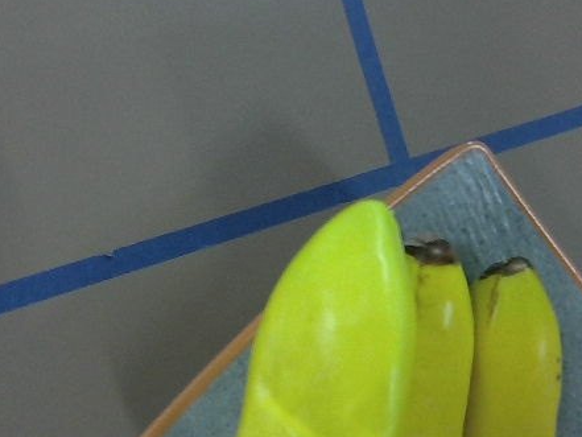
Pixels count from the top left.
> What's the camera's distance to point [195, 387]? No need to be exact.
18 cm
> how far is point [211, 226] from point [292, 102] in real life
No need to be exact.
7 cm
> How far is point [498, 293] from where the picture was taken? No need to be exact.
21 cm
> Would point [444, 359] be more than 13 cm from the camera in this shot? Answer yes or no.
Yes
